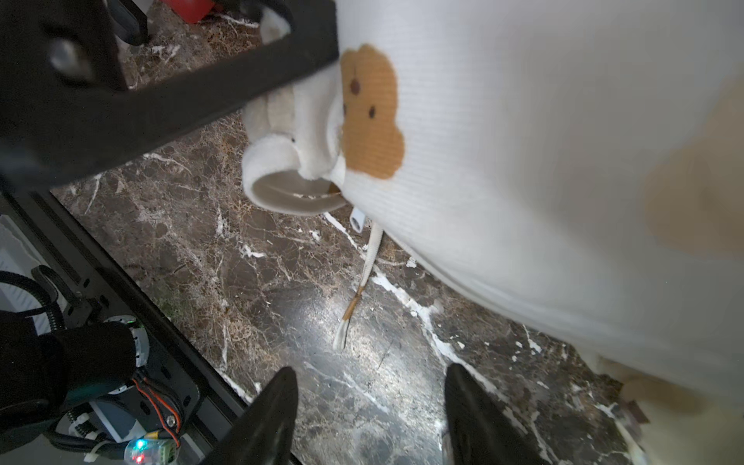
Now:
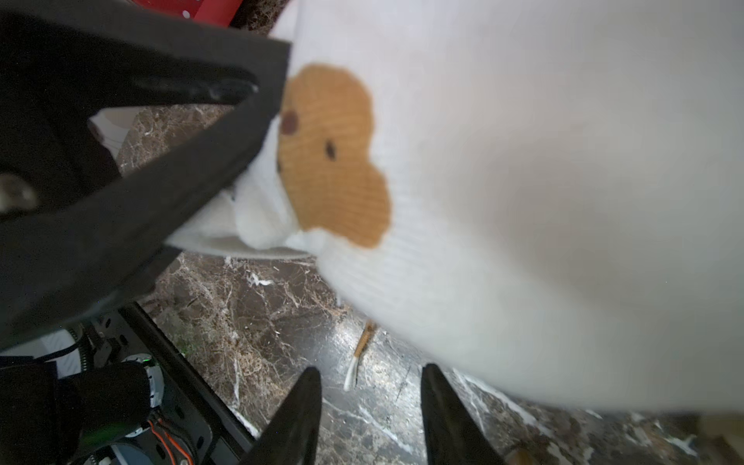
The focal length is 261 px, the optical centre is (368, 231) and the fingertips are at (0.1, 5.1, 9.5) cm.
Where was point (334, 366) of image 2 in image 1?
[322, 336]
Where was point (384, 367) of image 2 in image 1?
[370, 340]
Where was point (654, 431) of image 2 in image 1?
[587, 399]
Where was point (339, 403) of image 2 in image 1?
[325, 370]
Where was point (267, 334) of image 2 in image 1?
[258, 304]
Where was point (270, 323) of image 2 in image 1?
[261, 293]
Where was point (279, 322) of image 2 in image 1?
[270, 293]
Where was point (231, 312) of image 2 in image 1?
[221, 281]
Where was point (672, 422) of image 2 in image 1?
[601, 393]
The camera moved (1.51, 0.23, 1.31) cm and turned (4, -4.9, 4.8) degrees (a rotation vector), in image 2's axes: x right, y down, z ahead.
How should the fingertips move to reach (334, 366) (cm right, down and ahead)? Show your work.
In image 1: (322, 336)
Lens distortion: small
With the camera's turn undone = (322, 336) rotated by (-4, 4.9, -4.8) degrees = (353, 359)
Disparity in x = 353 − 334 = 19 px
Pixels from centre = 353 − 368 = -15 px
Depth = (focal length × move right − pixels from centre × move ahead) / disparity = (261 × 1.51 − (-15) × 1.31) / 19 = (394.11 − (-19.65)) / 19 = 413.76 / 19 = 21.8 cm
Right of the camera ≈ -2.9 cm
Down from the camera ≈ 10.5 cm
Offset = (right, down, depth) − fingertips = (-2.9, 10.5, 21.8) − (0.1, 5.1, 9.5) = (-3.0, 5.4, 12.3) cm
Between the fingers? no
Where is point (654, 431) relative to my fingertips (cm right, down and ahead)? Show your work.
In image 1: (587, 399)
Lens distortion: small
With the camera's turn undone = (587, 399) rotated by (-4, 4.9, -4.8) degrees = (657, 419)
Disparity in y = 419 − 431 = -12 px
Pixels from centre = 419 − 231 = 188 px
Depth = (focal length × move down − pixels from centre × move ahead) / disparity = (261 × 0.23 − 188 × 1.31) / (-12) = (60.03 − 246.28) / (-12) = -186.25 / (-12) = 15.5 cm
Right of the camera ≈ 17.0 cm
Down from the camera ≈ 11.1 cm
Offset = (right, down, depth) − fingertips = (17.0, 11.1, 15.5) − (0.1, 5.1, 9.5) = (16.9, 6.0, 6.0) cm
Between the fingers? no
